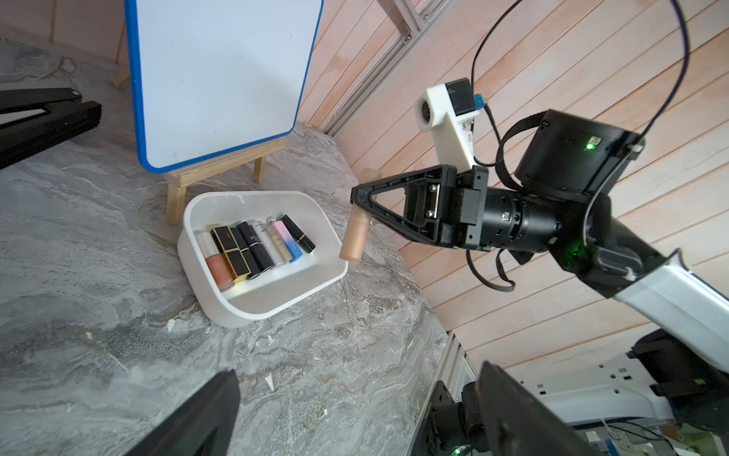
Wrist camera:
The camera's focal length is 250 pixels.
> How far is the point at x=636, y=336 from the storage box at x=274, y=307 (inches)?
31.3 in
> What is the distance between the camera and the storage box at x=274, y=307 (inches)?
11.7 in
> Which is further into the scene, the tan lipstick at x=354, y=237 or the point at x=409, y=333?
the point at x=409, y=333
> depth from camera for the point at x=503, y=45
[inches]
24.5 in
